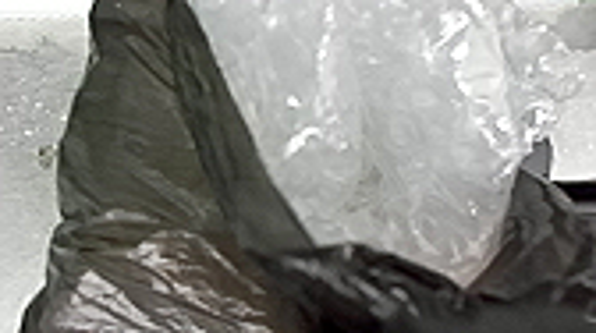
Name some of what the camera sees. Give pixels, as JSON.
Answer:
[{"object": "trash bag", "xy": [143, 154]}]

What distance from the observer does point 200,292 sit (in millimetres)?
145

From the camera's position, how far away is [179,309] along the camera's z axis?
144mm

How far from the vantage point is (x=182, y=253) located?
0.149m

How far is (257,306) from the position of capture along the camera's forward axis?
0.468 feet

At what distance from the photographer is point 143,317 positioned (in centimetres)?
14.5
